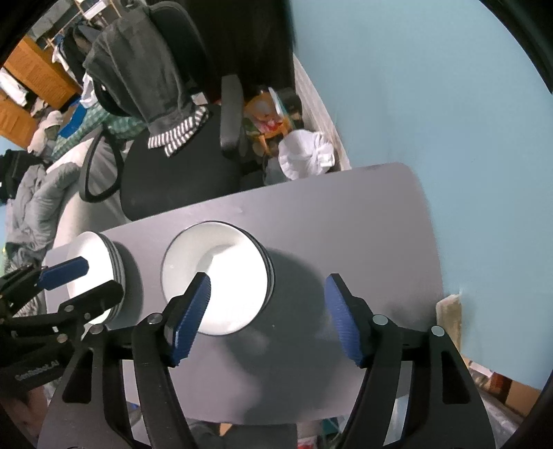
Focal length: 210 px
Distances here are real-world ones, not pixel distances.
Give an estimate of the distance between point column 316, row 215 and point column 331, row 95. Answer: 46.2 centimetres.
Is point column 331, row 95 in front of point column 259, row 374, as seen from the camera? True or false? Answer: False.
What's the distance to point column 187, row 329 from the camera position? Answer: 7.6 centimetres.
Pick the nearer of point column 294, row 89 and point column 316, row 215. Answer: Point column 316, row 215.
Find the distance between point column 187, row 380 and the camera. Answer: 25.9 centimetres.
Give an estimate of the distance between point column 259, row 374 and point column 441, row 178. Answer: 37.3 centimetres.
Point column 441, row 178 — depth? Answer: 21.4 centimetres.
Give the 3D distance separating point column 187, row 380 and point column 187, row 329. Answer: 29.5 centimetres.
